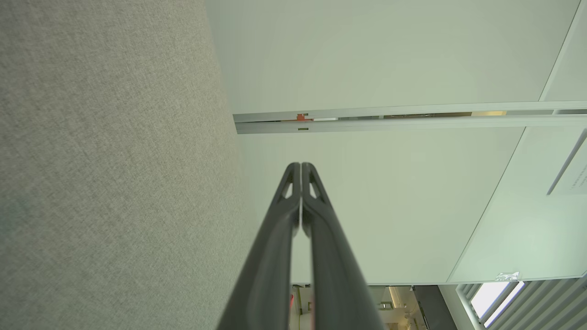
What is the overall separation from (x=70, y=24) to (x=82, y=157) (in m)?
0.084

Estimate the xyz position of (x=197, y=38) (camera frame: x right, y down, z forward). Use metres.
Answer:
(-0.125, -0.154, 0.285)

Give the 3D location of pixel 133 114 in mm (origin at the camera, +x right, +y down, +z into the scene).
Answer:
(-131, -35, 178)

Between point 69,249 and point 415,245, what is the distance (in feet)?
4.031

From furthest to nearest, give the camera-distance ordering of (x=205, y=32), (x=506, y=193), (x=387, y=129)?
1. (x=506, y=193)
2. (x=387, y=129)
3. (x=205, y=32)

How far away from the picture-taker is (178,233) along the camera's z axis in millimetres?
231

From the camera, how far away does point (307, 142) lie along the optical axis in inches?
30.71

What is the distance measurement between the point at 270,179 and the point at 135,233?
0.692 meters

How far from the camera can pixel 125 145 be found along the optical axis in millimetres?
170

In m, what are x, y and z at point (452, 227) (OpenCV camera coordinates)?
(0.717, 0.318, 0.981)

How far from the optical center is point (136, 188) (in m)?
0.179

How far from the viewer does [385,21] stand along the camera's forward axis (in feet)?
1.895

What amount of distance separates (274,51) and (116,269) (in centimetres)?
61.2

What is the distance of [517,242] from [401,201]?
0.721 metres

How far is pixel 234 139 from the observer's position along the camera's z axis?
40.3 cm

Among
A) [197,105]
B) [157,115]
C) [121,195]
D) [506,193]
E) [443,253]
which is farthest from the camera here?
[443,253]

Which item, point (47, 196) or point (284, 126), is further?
point (284, 126)

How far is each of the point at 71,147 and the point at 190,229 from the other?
0.495 ft

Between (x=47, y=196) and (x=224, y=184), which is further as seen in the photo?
(x=224, y=184)

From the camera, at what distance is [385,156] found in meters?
0.799

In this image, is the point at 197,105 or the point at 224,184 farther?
the point at 224,184

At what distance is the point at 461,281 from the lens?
1.184 m

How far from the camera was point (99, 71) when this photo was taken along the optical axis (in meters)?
0.149
